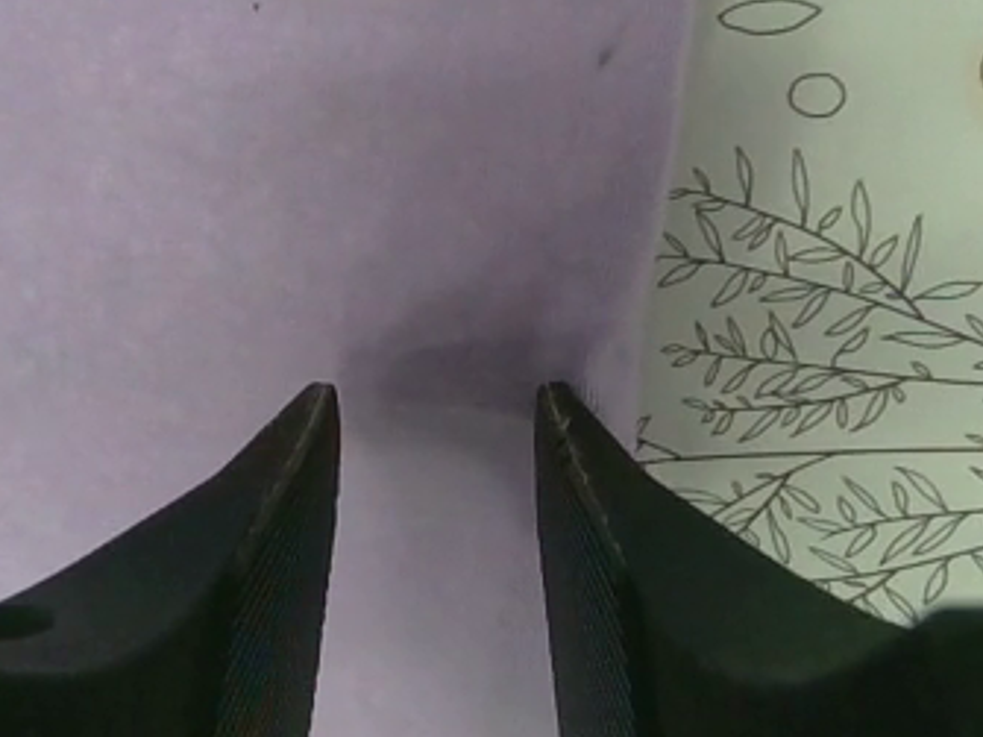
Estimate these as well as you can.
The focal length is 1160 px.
Prompt: Which side would I find the lilac t-shirt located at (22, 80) on relative to my fingers, left or right?
Response: Left!

Prompt: Along the gripper's forward direction, how far do the fingertips have left to the lilac t-shirt?
Response: 1.6 inches or so.

